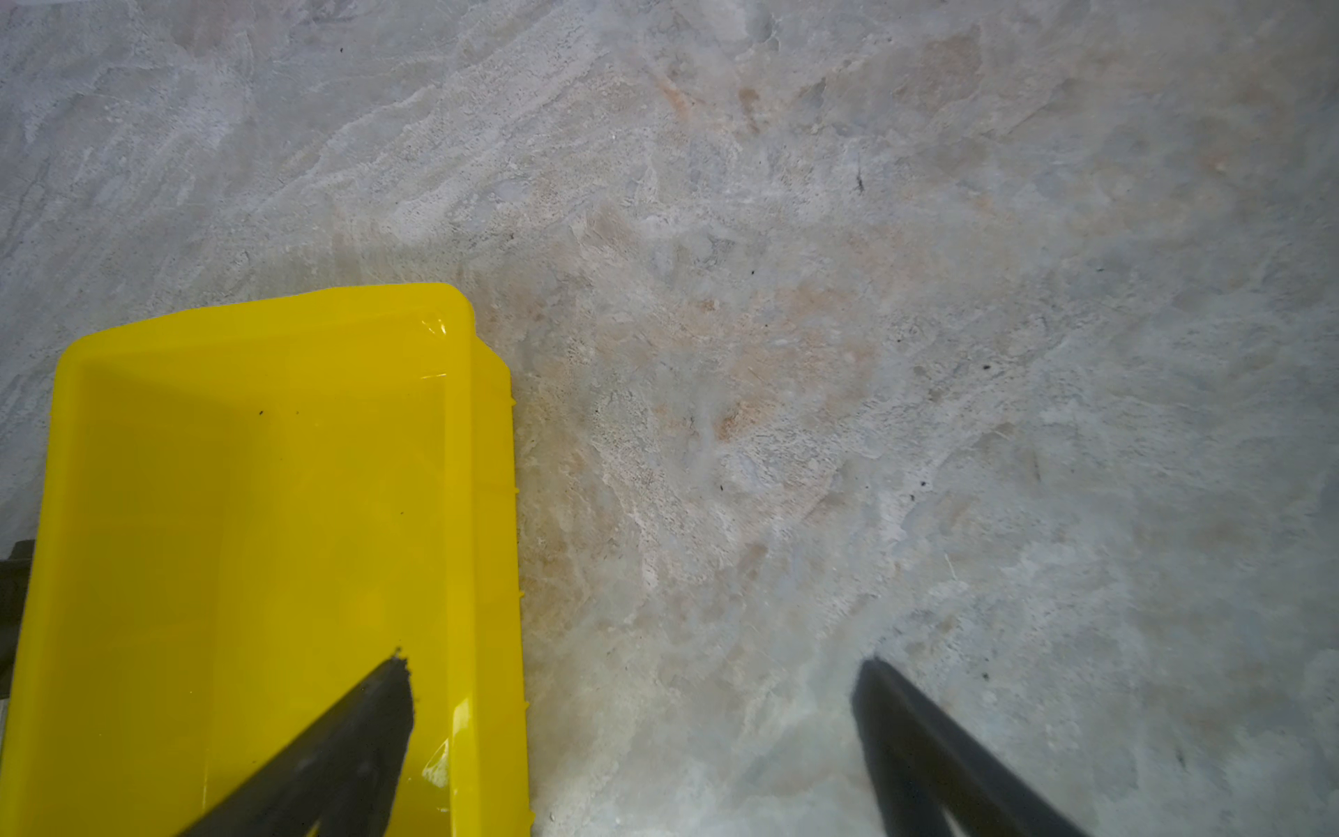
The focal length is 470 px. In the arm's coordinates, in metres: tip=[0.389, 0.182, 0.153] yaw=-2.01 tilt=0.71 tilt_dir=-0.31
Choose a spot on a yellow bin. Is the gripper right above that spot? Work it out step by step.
Yellow bin: at (276, 530)
Where the gripper would land: (662, 597)
Offset right in the picture ≈ -0.202 m
Offset up in the picture ≈ 0.031 m
Picture right, in the arm's axes = (cos(yaw), sin(yaw)) = (cos(-2.01), sin(-2.01)) = (-0.425, -0.905)
Picture up, in the arm's axes = (-sin(yaw), cos(yaw)) = (0.905, -0.425)
Move = offset right × picture right + offset up × picture up = -0.202 × (-0.425, -0.905) + 0.031 × (0.905, -0.425) = (0.114, 0.170) m
Goal = tip + move = (0.389, 0.182) + (0.114, 0.170) = (0.503, 0.352) m
Length of the move = √(0.114² + 0.170²) = 0.205 m
Lined up (within 0.02 m)? 0.205 ≥ 0.02, so no
